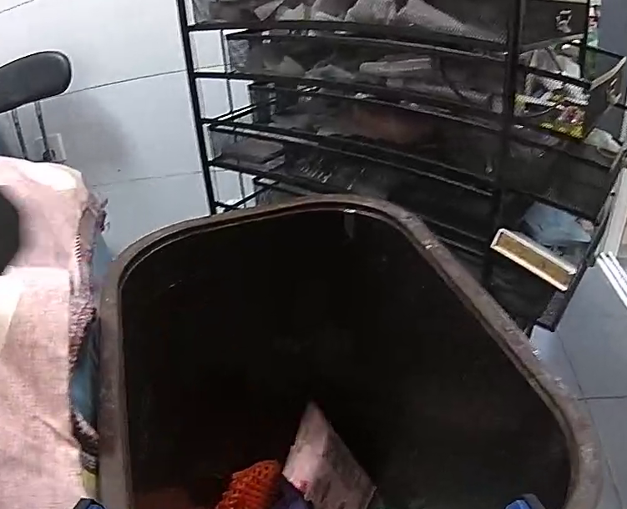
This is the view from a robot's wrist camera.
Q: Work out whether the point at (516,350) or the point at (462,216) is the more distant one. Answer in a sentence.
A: The point at (462,216) is the more distant one.
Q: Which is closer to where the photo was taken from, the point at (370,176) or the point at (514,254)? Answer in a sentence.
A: The point at (514,254) is closest.
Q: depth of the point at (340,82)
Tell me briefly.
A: Somewhere near 583 millimeters.
